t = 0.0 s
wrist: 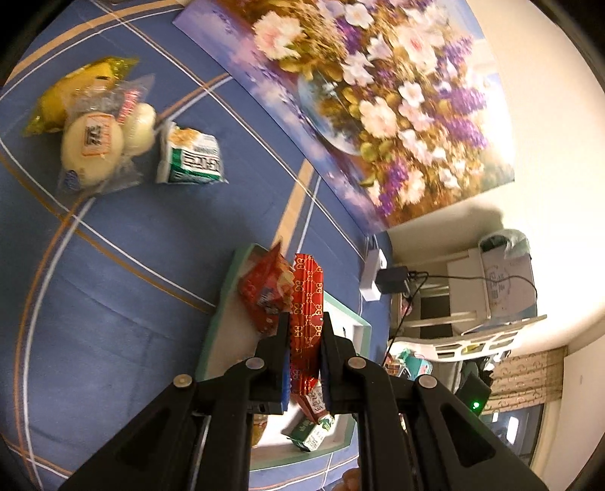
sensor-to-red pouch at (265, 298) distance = 192 millimeters
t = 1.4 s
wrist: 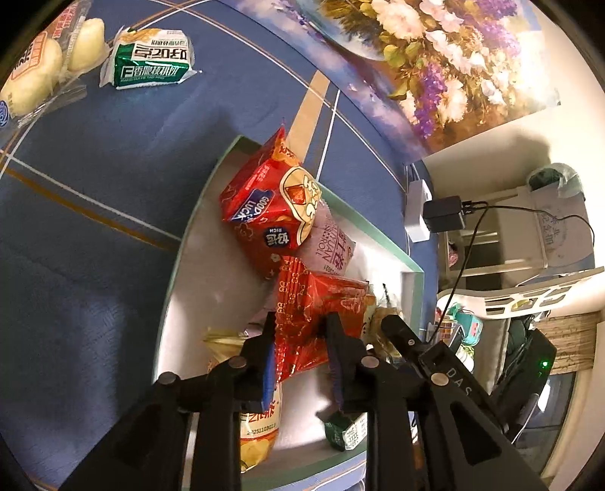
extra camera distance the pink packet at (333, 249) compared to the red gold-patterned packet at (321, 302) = 41 millimeters
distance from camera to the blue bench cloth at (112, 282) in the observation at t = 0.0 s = 137 millimeters
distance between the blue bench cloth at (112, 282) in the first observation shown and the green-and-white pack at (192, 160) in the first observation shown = 126 millimeters
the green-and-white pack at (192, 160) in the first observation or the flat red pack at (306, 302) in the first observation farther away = the green-and-white pack
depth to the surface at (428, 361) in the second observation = 117 millimeters
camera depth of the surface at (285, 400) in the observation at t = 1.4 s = 159 millimeters
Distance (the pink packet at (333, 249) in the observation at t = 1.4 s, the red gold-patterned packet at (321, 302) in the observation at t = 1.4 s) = 51 millimeters
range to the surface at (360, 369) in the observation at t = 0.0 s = 71 millimeters
